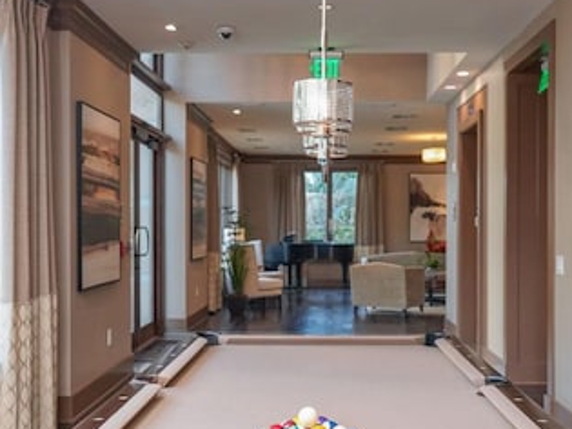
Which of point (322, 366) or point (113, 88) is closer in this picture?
point (322, 366)

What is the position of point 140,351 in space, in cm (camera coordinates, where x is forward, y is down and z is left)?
(717, 132, 140)

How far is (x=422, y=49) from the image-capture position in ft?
19.6

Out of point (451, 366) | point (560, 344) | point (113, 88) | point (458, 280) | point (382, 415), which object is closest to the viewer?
point (382, 415)

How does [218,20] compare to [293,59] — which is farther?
[293,59]

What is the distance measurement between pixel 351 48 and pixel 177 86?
3.27 m

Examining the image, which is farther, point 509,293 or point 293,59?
point 293,59

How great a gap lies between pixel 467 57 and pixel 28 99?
3.77 m

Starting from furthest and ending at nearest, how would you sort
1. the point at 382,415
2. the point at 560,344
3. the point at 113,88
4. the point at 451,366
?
the point at 113,88, the point at 560,344, the point at 451,366, the point at 382,415

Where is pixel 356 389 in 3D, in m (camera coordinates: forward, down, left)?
(2.45, 0.58, -0.23)

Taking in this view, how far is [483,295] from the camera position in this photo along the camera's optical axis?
21.7 ft

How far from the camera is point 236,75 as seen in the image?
339 inches

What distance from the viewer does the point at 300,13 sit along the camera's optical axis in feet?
16.2

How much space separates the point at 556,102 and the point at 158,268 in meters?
5.08

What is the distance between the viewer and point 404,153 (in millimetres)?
14681

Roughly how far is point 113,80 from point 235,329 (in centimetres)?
378

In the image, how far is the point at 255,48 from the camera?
19.5ft

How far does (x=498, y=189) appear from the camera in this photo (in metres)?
6.06

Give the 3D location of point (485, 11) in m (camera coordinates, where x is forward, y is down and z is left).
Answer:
(4.90, -1.31, -1.30)

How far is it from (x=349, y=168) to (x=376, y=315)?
5.52m

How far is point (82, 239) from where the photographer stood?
4790mm

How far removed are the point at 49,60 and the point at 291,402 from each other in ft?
10.5

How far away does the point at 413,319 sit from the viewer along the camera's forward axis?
9.76 m
